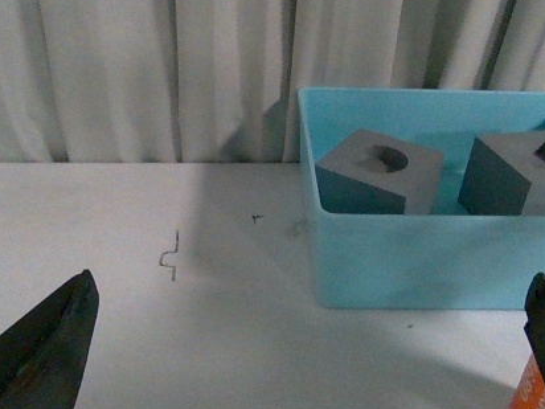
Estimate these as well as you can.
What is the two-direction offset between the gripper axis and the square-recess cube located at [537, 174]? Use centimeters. Move the gripper 24 cm to the right and 17 cm down.
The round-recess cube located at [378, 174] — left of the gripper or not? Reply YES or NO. NO
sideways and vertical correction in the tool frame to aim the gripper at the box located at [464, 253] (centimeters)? Aligning the claw with the box located at [464, 253] in the end effector's frame takes 15 cm to the right and 19 cm down.
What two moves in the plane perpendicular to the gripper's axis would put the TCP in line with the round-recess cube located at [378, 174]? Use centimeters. The alignment correction needed for the round-recess cube located at [378, 174] in the gripper's frame is 10 cm to the right and 16 cm down.
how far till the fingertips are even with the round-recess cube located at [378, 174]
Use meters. 0.32 m.
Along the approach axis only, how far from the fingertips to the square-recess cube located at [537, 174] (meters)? About 0.32 m, forward only.
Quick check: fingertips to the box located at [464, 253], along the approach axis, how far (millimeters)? I'd say 235 mm.
